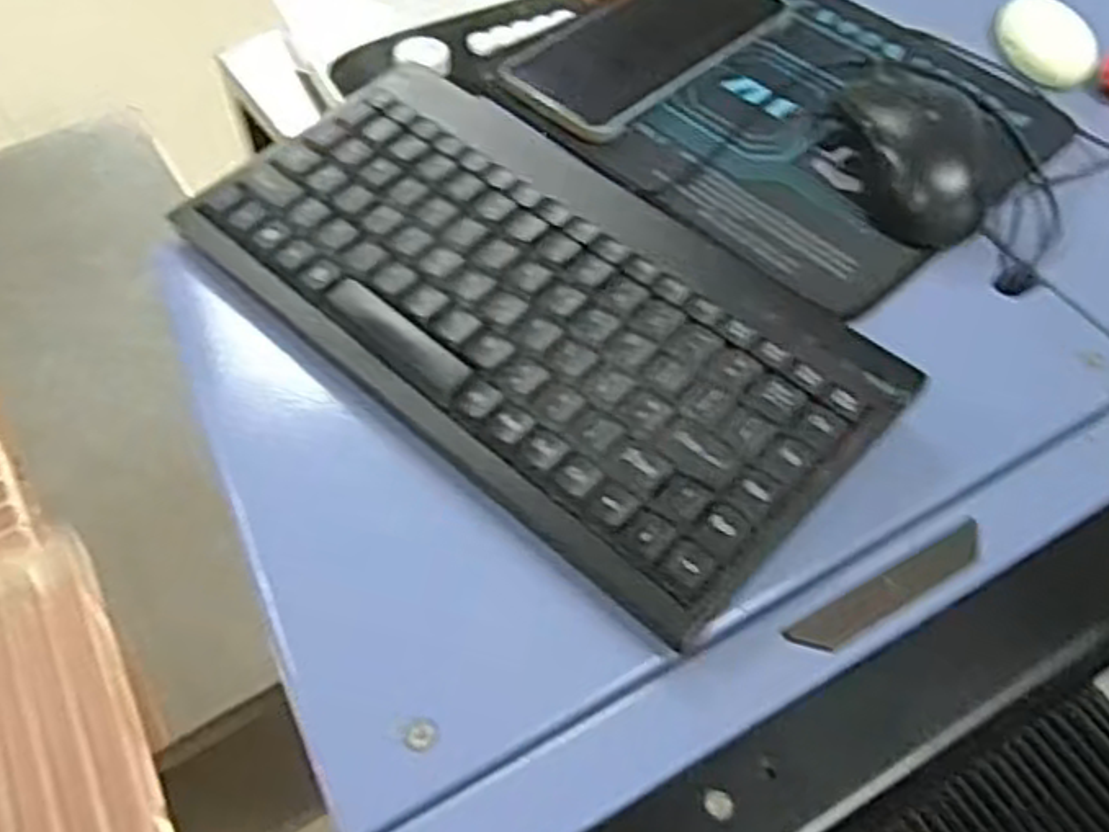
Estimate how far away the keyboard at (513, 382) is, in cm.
44.5
